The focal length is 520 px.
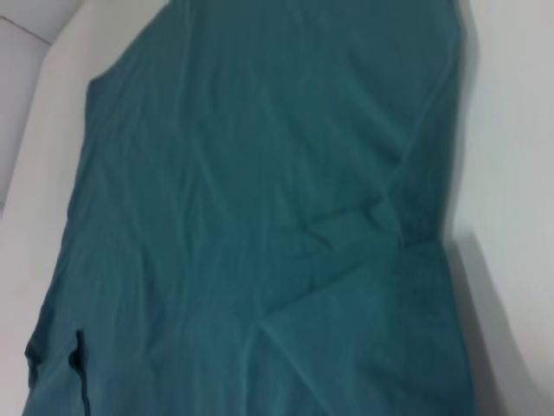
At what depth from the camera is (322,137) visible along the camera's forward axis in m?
0.342

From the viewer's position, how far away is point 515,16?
268mm

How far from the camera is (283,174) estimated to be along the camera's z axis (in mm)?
359

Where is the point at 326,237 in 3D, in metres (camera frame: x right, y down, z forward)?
(0.026, 0.016, 0.305)

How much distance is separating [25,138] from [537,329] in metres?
0.995

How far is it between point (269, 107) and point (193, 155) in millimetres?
102

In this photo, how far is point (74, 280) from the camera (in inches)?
22.35

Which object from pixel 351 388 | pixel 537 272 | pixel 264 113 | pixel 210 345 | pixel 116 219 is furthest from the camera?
pixel 116 219

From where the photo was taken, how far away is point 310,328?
290mm

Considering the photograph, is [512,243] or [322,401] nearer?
[512,243]

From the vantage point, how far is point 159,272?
0.439 m

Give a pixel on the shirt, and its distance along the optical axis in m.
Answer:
(260,217), 0.361 m

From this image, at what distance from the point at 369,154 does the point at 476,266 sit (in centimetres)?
9.4

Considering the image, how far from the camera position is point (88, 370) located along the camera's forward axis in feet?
1.537

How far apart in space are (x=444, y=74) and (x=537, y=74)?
49 mm

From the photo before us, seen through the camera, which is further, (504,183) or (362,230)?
(362,230)

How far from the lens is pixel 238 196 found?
1.288 feet

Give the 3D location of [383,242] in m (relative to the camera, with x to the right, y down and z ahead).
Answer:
(0.053, 0.017, 0.272)
